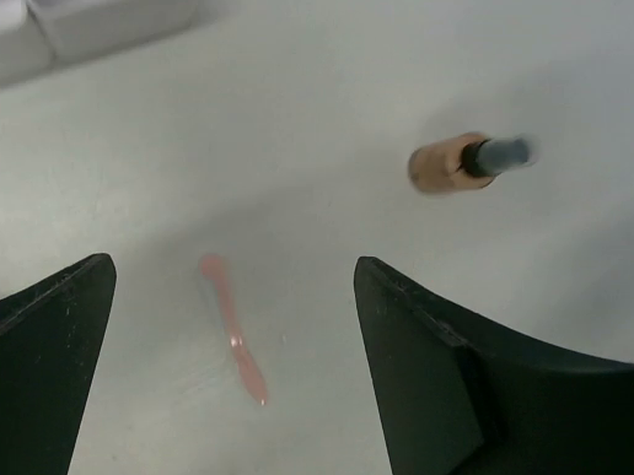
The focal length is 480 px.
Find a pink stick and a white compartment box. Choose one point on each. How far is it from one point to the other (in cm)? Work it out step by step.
Pink stick: pixel (234, 332), depth ≈ 33.0 cm
White compartment box: pixel (109, 17), depth ≈ 27.8 cm
Offset in the image plane ≈ 20.8 cm
Depth offset = 33.0 - 27.8 = 5.2 cm
Total distance = √(offset in the image plane² + depth offset²) = √(20.8² + 5.2²) = 21.4 cm
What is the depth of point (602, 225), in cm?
39.9
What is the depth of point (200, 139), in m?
0.337
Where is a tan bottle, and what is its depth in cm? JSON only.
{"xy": [440, 165], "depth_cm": 31.5}
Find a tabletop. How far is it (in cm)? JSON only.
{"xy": [354, 30], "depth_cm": 36.8}
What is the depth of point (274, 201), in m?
0.344
